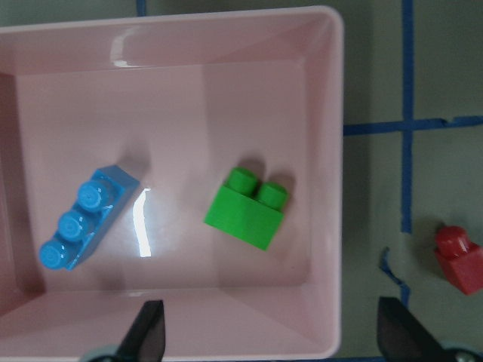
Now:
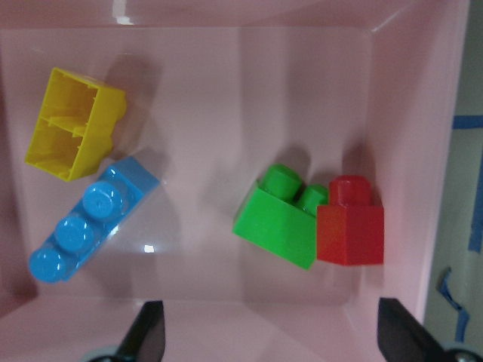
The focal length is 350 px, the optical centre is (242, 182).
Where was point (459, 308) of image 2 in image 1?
[400, 283]
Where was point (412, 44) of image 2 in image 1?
[322, 69]
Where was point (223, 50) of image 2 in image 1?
[191, 81]
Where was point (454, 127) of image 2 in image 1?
[376, 132]
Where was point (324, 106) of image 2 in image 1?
[272, 121]
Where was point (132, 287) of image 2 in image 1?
[124, 279]
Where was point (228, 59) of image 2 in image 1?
[195, 88]
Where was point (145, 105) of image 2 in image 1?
[131, 126]
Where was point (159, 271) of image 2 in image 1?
[147, 264]
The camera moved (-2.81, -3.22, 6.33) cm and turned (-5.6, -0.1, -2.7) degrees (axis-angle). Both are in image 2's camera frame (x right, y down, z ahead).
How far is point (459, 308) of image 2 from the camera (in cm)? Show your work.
In image 1: (400, 283)
Lens distortion: small
Without the rotation = (400, 283) rotated by (5.6, 0.1, 2.7) degrees = (393, 254)
Disparity in x = 393 - 459 = -66 px
Pixels from centre = 393 - 242 = 151 px
Depth = (focal length × move right - pixels from centre × move ahead) / disparity = (350 × (-2.81) - 151 × 6.33) / (-66) = (-983.5 - 955.83) / (-66) = -1939.33 / (-66) = 29.4 cm
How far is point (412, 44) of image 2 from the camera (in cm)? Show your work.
In image 1: (322, 69)
Lens distortion: small
Without the rotation = (322, 69) rotated by (5.6, 0.1, 2.7) degrees = (332, 34)
Disparity in x = 332 - 412 = -80 px
Pixels from centre = 332 - 242 = 90 px
Depth = (focal length × move right - pixels from centre × move ahead) / disparity = (350 × (-2.81) - 90 × 6.33) / (-80) = (-983.5 - 569.7) / (-80) = -1553.2 / (-80) = 19.4 cm
